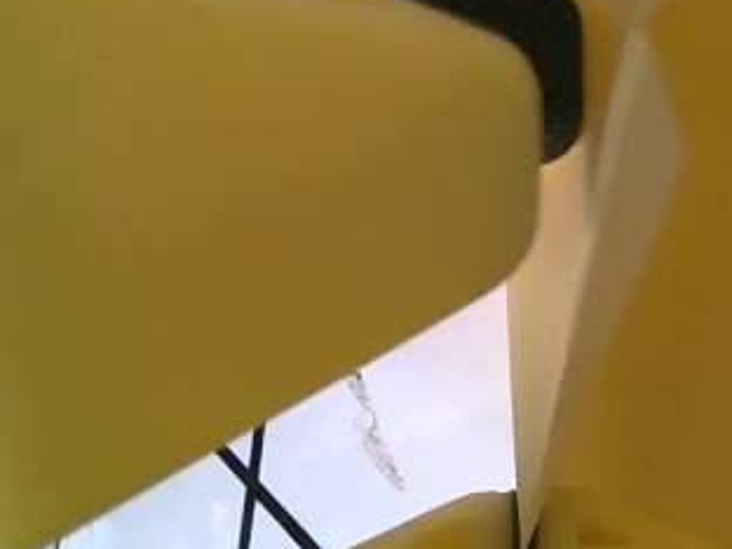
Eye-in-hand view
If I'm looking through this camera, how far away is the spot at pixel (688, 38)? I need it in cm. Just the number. 8.9
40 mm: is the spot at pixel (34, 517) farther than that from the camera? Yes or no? Yes.
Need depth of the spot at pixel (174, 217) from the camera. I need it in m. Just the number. 0.048
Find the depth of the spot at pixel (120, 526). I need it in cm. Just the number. 24.8
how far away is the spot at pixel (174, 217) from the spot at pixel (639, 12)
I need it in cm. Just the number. 6.1
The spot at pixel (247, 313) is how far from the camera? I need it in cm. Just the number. 5.3
